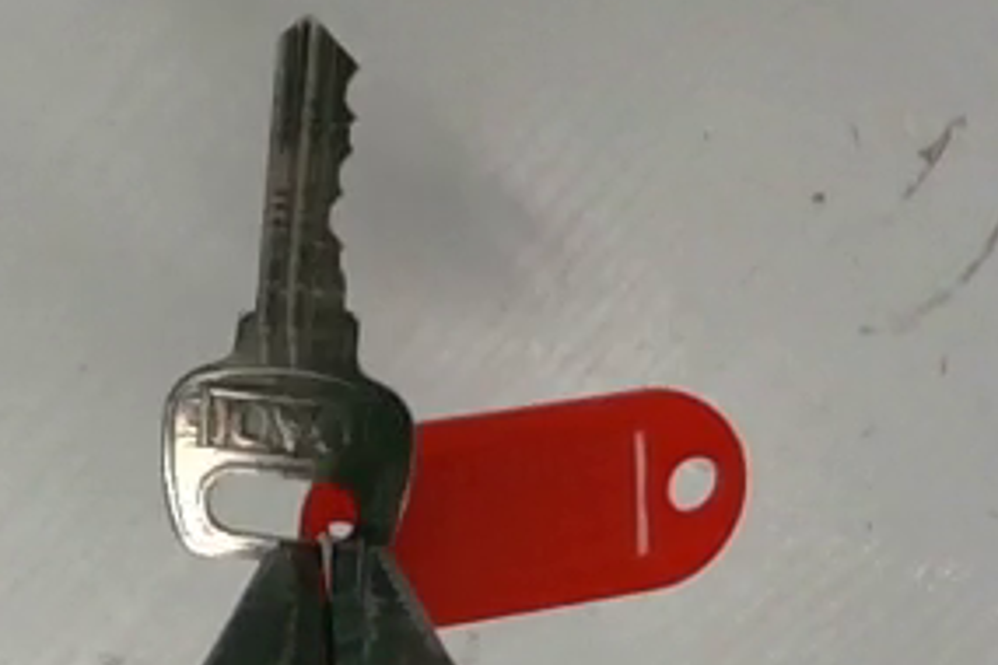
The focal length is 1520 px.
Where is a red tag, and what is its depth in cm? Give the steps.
Position in the image: (572, 509)
Edge pixels: (552, 405), (584, 598)
Size in the image = √((584 - 552)² + (598 - 405)²) = 196 px
True size ≈ 2.2 cm
Depth = focal length × true size / size in the image = 1520 × 2.2 / 196 = 17.1 cm
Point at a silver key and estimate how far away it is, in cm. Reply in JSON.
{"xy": [271, 414], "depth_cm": 15.0}
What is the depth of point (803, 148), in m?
0.24
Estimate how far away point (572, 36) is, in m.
0.23
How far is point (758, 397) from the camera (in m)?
0.25
